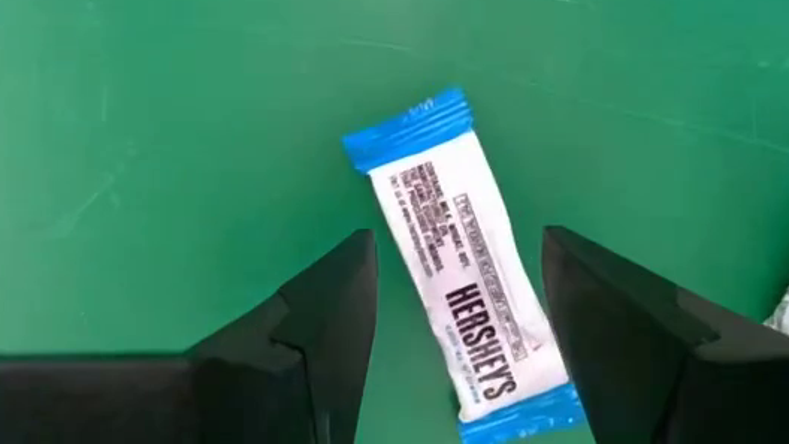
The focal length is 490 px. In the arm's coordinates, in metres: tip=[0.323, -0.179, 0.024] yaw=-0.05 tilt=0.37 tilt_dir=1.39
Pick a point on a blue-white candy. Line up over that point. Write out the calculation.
Blue-white candy: pixel (455, 278)
Going straight down, the gripper lands at: (444, 241)
Error right in the image ≈ 0.003 m
Error up in the image ≈ -0.010 m
Image right, in the arm's axes = (cos(yaw), sin(yaw)) = (cos(-0.05), sin(-0.05)) = (0.999, -0.050)
Image up, in the arm's axes = (-sin(yaw), cos(yaw)) = (0.050, 0.999)
Move = error right * image right + error up * image up = 0.003 * (0.999, -0.050) + (-0.010) * (0.050, 0.999) = (0.002, -0.010) m
New position = tip + move = (0.323, -0.179) + (0.002, -0.010) = (0.325, -0.189) m
Length of the move = sqrt(0.002^2 + (-0.010)^2) = 0.010 m
Lined up already (within 0.02 m)? 0.010 < 0.02, so yes
